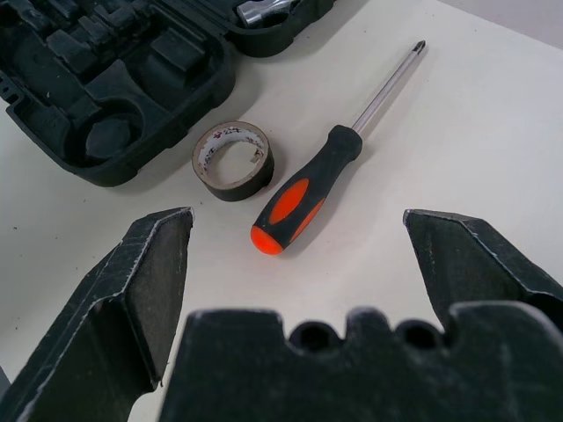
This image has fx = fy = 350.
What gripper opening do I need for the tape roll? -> Roughly 0.047 meters
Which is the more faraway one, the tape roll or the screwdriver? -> The tape roll
